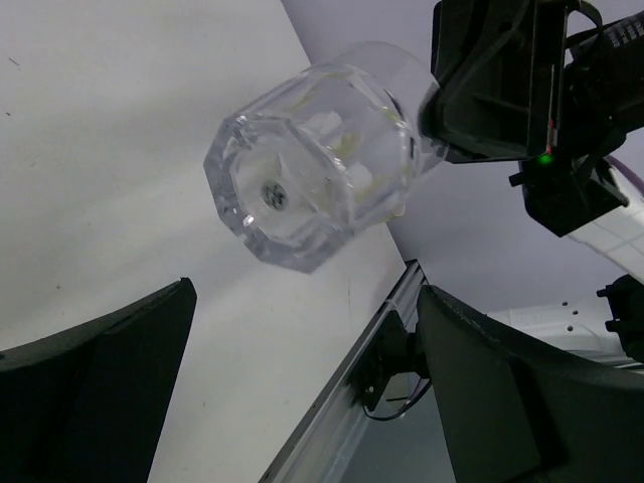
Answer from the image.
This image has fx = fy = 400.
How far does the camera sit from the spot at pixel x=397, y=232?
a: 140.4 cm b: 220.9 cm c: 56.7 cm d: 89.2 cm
d
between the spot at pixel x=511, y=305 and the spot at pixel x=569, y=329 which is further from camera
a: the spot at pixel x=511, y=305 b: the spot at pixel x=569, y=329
a
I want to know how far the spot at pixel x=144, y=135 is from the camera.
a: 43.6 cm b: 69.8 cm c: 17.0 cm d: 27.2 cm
a
